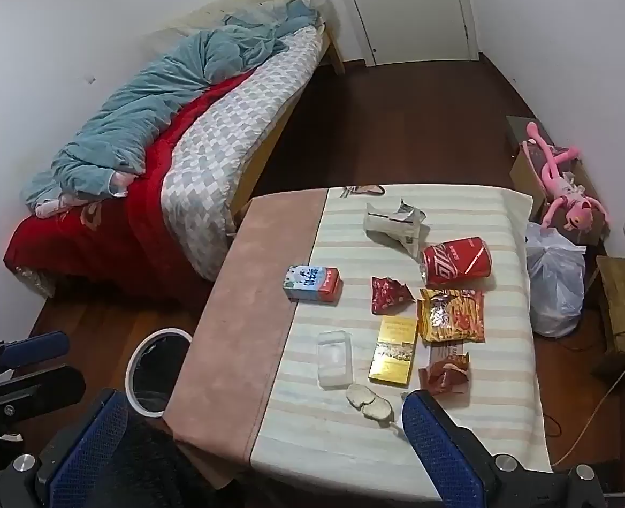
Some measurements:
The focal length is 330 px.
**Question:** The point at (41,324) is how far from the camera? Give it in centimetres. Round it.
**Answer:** 148 centimetres

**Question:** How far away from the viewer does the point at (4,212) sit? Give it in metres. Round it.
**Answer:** 1.27 metres

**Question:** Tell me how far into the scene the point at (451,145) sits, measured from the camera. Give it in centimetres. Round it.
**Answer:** 145 centimetres

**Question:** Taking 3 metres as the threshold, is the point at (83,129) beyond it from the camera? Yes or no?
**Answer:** No

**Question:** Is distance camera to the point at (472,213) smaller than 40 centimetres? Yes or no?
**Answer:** No

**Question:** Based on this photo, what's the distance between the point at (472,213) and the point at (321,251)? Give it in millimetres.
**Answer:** 307 millimetres

